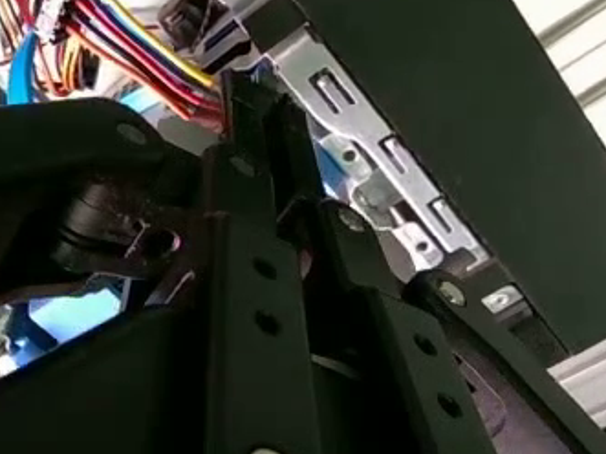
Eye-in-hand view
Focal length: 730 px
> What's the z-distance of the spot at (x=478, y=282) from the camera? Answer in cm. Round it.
Its depth is about 20 cm.
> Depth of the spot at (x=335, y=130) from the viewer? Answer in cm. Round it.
Looks like 17 cm.
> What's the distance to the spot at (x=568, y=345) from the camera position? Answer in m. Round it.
About 0.21 m from the camera.
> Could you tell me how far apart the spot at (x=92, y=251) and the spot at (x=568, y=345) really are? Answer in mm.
The distance is about 149 mm.
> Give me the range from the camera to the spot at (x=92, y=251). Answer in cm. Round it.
11 cm from the camera.
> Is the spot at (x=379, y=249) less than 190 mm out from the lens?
yes
